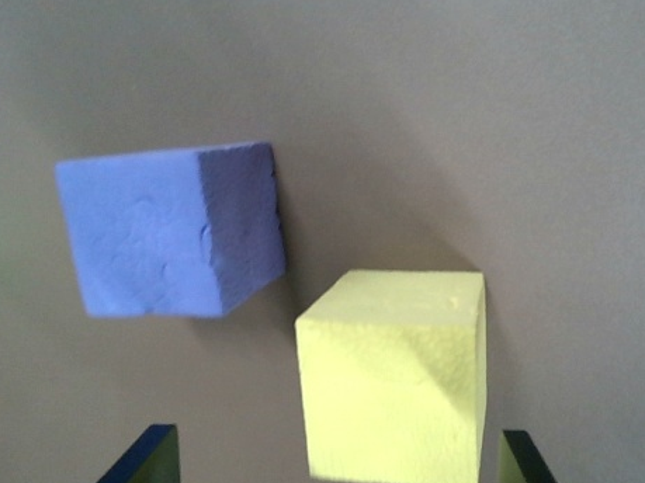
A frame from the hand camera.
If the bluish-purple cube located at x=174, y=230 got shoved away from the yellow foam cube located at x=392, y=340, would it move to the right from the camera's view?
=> no
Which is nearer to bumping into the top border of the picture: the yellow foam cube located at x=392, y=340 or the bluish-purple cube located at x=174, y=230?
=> the bluish-purple cube
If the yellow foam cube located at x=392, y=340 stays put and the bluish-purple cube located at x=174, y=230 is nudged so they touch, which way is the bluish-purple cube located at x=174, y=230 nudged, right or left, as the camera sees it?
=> right
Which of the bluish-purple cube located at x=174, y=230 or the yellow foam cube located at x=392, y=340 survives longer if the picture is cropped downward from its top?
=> the yellow foam cube
